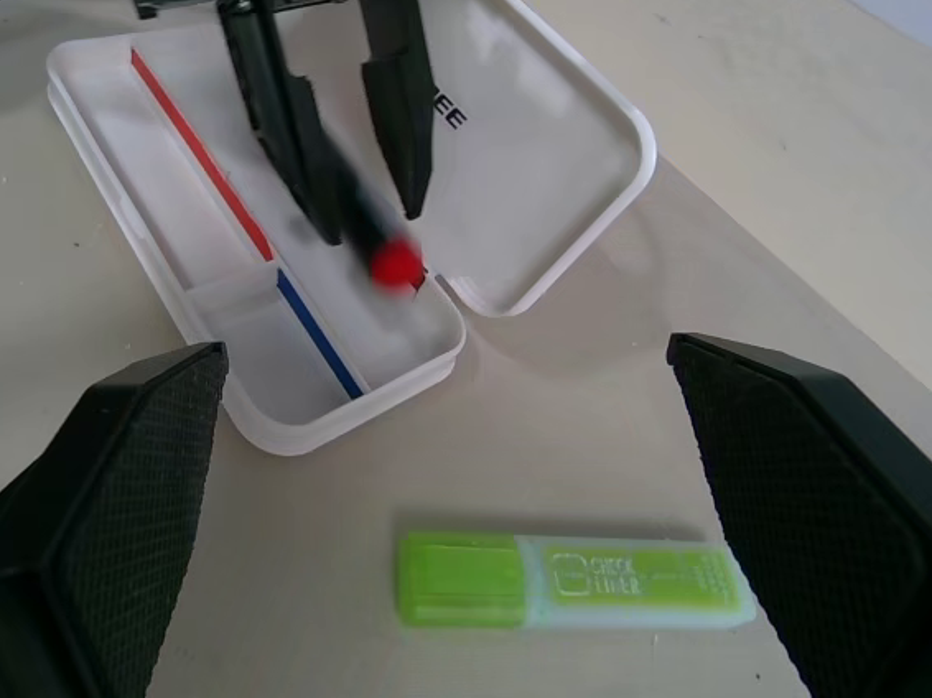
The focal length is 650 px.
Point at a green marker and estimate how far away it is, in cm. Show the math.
Location: (458, 578)
Opposite edges: (575, 626), (577, 539)
Apparent span = √((577 − 575)² + (626 − 539)²) = 87 px
Actual span ≈ 2.5 cm
Distance = focal length × actual span / apparent span = 650 × 2.5 / 87 = 18.7 cm
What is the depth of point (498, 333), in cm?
26.6
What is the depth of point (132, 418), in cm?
7.0
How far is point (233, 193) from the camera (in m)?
0.252
